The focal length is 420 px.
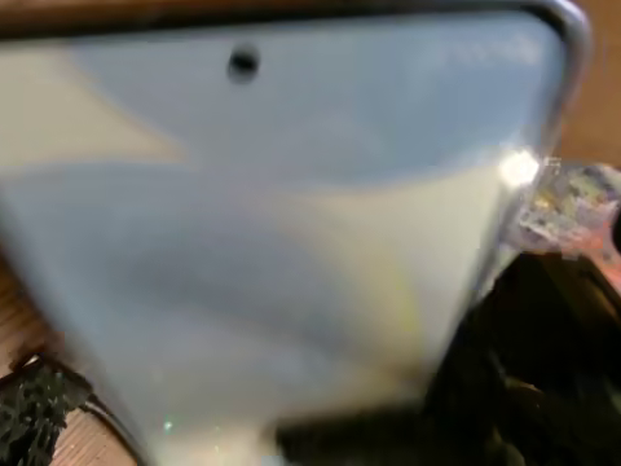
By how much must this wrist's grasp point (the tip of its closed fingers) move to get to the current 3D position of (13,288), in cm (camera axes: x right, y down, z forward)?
(-8.2, -1.7, 2.7)

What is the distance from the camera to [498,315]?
0.146m

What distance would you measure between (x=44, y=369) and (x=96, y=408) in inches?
3.64

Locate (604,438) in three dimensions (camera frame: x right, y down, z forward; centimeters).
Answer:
(4.4, 3.1, 6.7)

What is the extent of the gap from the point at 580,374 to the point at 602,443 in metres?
0.054

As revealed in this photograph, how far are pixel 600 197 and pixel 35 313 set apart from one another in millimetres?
988

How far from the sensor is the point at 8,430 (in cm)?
7.1

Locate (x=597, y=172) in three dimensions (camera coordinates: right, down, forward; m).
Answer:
(0.543, -0.115, 0.847)

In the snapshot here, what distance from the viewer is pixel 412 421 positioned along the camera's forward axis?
0.107 metres

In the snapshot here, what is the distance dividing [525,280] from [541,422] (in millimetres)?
74

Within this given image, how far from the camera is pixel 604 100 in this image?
2.494ft

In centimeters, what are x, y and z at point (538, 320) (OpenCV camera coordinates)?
(6.8, 2.6, 13.2)

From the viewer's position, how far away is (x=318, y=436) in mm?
106

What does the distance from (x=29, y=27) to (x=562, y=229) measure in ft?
3.378

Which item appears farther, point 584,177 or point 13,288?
point 584,177

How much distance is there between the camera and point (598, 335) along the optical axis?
0.119 metres

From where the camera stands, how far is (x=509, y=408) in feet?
0.283

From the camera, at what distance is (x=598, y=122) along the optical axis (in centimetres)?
78.3

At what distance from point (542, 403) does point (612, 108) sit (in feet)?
2.833

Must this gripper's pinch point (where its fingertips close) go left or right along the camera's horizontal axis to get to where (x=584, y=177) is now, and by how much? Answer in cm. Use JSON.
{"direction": "right", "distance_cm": 53.9}

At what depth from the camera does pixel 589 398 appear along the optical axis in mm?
109
